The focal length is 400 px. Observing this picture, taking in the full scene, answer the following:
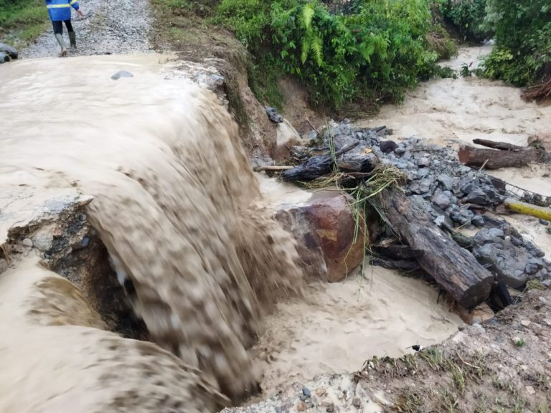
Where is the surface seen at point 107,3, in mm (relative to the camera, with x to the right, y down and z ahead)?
(-4059, -4890, 9562)

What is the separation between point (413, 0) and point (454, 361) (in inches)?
338

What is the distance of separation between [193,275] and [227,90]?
11.9 feet

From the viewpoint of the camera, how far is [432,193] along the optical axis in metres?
5.44

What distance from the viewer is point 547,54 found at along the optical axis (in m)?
8.56

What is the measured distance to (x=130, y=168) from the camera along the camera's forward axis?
3145mm

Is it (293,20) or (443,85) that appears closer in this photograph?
(293,20)

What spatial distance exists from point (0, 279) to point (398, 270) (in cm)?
382

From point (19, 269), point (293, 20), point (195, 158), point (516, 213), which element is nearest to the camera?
point (19, 269)

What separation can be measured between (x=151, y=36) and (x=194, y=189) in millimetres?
5104

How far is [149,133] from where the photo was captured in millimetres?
3873

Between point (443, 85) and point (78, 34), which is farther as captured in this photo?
point (443, 85)

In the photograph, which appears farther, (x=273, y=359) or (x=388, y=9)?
(x=388, y=9)

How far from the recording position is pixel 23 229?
7.58 ft

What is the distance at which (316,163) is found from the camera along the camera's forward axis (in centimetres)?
505

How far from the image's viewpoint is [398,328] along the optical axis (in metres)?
3.73

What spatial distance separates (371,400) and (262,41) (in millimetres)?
7115

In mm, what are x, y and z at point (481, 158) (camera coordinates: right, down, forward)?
(3414, -790, 6559)

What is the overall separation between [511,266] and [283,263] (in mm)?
2494

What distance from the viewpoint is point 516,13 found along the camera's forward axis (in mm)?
9070

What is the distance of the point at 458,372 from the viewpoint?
2525mm

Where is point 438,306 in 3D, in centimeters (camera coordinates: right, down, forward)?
(170, 105, 415)

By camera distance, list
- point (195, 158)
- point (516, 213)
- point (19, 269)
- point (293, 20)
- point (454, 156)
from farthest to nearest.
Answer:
point (293, 20) → point (454, 156) → point (516, 213) → point (195, 158) → point (19, 269)
